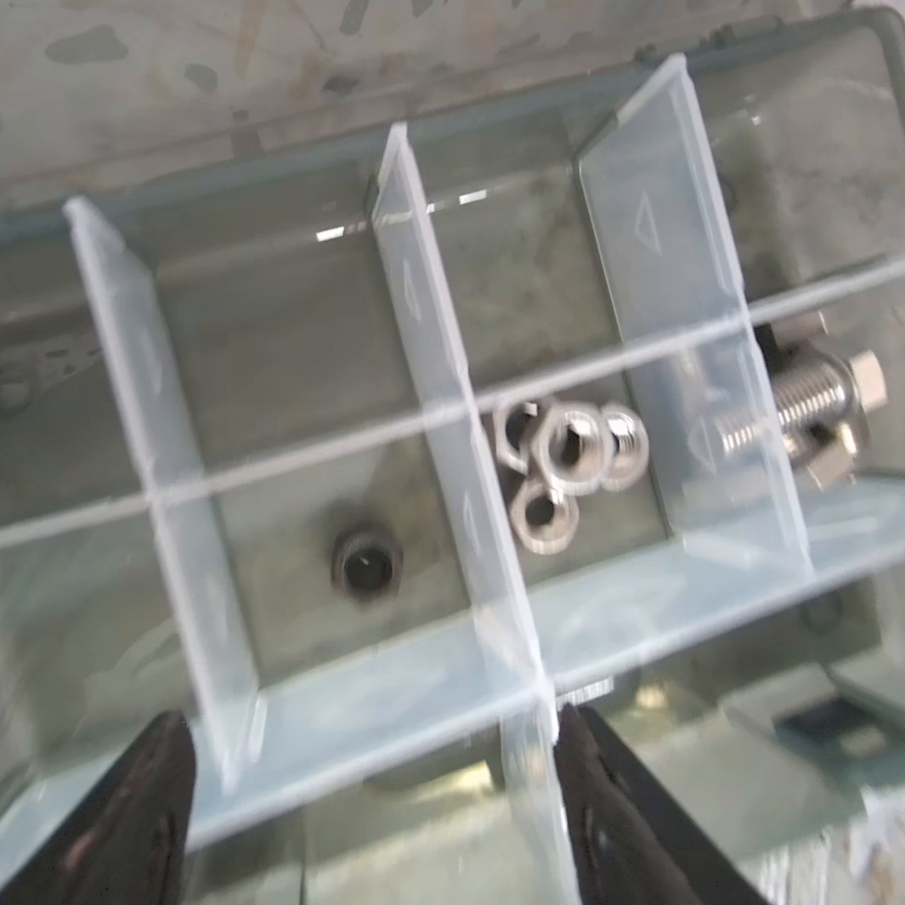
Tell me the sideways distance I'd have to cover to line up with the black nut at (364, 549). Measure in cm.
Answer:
0.3 to the left
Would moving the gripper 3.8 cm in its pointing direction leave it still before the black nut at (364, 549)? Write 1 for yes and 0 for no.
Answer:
1
